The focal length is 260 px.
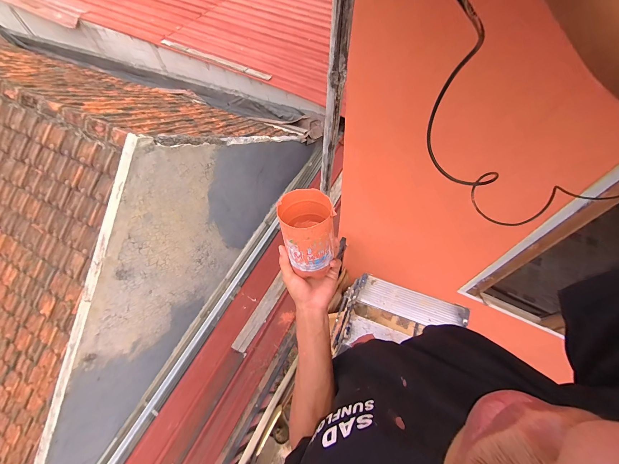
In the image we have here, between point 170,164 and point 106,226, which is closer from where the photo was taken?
point 106,226

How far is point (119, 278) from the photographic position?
211.6 centimetres

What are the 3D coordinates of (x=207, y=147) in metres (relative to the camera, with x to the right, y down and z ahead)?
(-0.916, -0.758, 2.378)

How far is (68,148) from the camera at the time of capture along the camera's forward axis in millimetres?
2087

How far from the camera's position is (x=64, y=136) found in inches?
82.32

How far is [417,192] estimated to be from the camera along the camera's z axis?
1.628 meters

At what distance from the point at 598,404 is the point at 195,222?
8.997 feet

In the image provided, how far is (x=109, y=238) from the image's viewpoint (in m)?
1.877

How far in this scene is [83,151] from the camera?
2027mm

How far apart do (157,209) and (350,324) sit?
199.8cm

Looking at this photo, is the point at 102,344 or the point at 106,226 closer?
the point at 106,226

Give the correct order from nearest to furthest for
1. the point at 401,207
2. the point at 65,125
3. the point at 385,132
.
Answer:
the point at 385,132
the point at 401,207
the point at 65,125

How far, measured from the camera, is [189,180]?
2.345 m

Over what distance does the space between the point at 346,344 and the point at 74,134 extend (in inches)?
102.29

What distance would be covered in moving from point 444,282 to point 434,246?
304 mm

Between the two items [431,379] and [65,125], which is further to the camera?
[65,125]

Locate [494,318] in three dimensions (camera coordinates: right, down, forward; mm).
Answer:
(1271, 597, 1817)

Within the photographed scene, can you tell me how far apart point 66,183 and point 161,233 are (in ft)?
2.589

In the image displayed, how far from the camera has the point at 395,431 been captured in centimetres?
24.5

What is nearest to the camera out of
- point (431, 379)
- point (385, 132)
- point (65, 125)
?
point (431, 379)

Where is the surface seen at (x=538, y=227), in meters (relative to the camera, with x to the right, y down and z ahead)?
(1.086, -0.021, 1.254)

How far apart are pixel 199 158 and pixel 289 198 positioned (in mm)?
2219

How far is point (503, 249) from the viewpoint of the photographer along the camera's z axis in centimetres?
145.1
